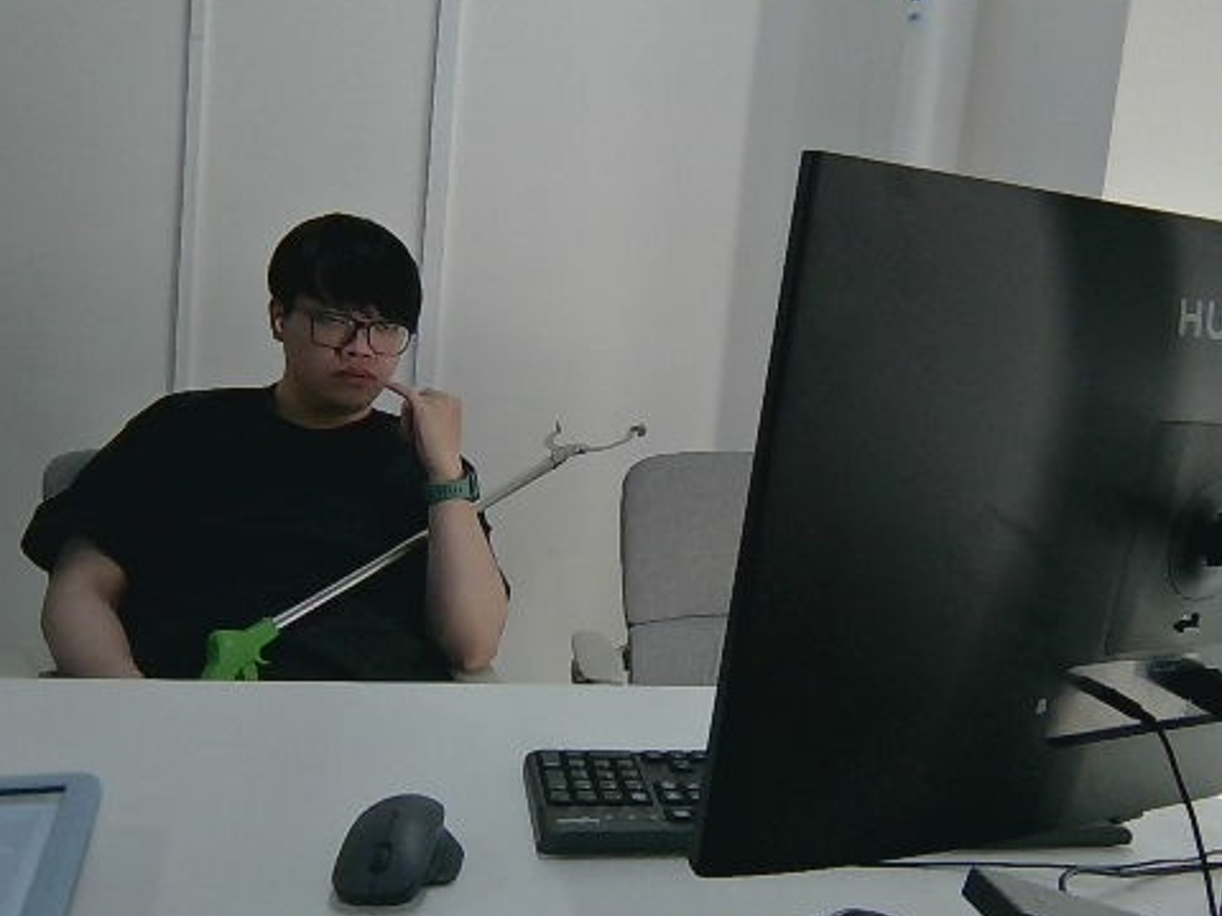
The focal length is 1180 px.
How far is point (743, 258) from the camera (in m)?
2.35
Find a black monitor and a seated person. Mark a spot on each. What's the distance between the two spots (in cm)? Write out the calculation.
Black monitor: pixel (1054, 531), depth ≈ 55.0 cm
Seated person: pixel (312, 503), depth ≈ 146.8 cm
Difference across the image ≈ 62.8 cm
Depth difference = 146.8 − 55.0 = 91.8 cm
Distance = √(difference across the image² + depth difference²) = √(62.8² + 91.8²) = 111.2 cm
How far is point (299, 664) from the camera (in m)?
1.36
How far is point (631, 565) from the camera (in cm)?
171.8
